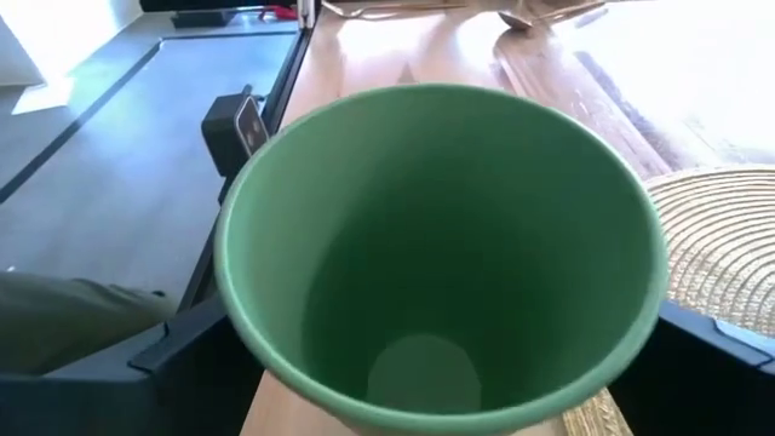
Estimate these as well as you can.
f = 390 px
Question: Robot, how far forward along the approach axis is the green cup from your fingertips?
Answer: I'd say 2.9 cm.

